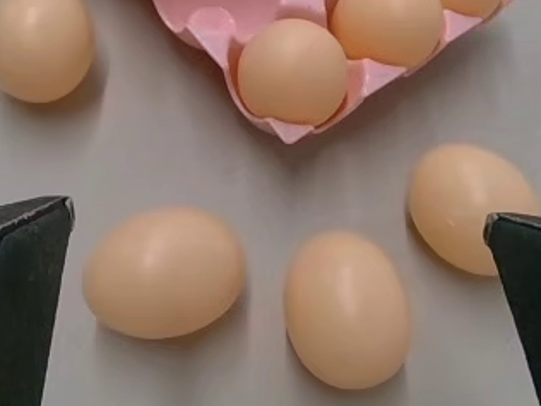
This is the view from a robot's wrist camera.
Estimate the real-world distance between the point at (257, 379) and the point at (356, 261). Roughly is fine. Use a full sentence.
The distance of the point at (257, 379) from the point at (356, 261) is about 5 cm.
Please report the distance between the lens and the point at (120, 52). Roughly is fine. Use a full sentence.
The camera sees the point at (120, 52) at a depth of 26 cm.
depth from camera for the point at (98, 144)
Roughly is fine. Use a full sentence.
From the viewpoint of this photo, the point at (98, 144) is 24 cm away.
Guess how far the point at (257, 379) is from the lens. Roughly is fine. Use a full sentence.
Relative to the camera, the point at (257, 379) sits at a depth of 21 cm.
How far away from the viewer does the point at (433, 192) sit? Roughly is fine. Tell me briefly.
The depth at the point at (433, 192) is 22 cm.
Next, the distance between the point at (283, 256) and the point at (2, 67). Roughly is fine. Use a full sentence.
Between the point at (283, 256) and the point at (2, 67), the distance is 11 cm.
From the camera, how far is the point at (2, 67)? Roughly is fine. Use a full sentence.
The camera is separated from the point at (2, 67) by 22 cm.
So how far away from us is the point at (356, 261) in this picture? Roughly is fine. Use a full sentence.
Relative to the camera, the point at (356, 261) sits at a depth of 20 cm.
